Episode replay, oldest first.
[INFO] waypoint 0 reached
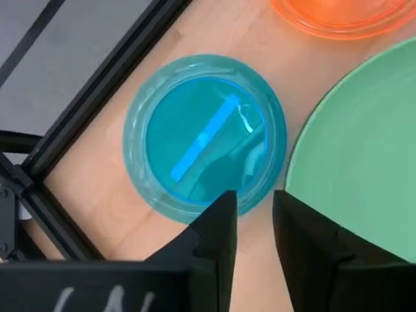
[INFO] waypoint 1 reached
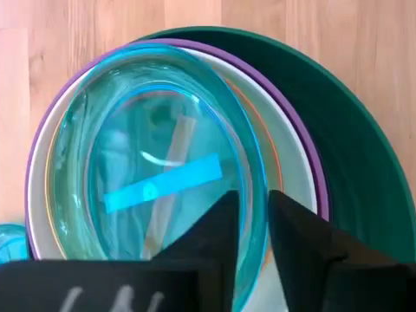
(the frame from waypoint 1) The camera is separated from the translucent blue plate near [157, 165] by 179 millimeters.
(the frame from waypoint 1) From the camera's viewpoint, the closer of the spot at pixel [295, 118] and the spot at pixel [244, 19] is the spot at pixel [295, 118].
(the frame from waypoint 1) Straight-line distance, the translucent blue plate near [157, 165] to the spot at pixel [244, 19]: 123 millimeters.
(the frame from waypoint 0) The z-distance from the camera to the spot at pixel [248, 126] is 260 millimeters.
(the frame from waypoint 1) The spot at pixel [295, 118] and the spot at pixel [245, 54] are 47 millimeters apart.
